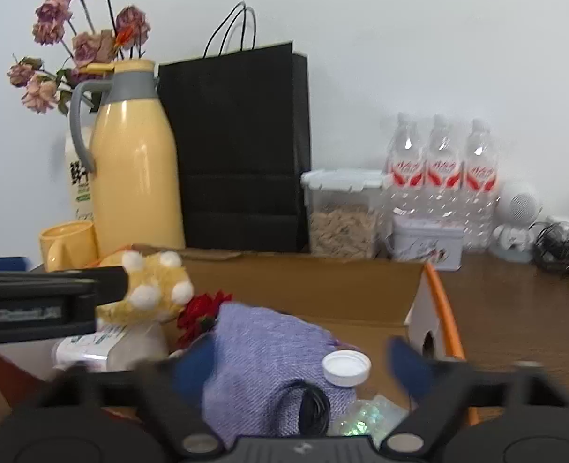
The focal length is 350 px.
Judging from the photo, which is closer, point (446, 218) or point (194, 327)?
point (194, 327)

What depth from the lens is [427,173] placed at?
524 millimetres

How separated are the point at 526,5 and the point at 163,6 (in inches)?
28.16

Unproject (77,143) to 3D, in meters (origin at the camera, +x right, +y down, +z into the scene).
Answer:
(-0.274, -0.120, 0.393)

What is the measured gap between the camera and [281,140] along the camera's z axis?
50.3 centimetres

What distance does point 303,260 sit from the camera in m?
0.334

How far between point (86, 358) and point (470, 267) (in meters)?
0.503

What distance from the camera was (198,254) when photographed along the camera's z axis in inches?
14.50

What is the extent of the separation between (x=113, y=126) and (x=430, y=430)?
0.485 meters

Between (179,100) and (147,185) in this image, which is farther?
(179,100)

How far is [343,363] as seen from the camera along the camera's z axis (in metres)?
0.209

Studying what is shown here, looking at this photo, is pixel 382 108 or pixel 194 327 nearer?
pixel 194 327

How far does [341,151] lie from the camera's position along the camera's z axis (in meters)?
0.598

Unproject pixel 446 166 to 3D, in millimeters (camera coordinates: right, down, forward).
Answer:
(258, -108, 511)

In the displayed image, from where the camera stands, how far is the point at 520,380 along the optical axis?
0.068m

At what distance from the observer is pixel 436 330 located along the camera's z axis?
219 millimetres

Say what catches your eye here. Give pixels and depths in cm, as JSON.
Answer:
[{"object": "box", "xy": [437, 295], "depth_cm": 23.9}]

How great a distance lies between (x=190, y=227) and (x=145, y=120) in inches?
8.25
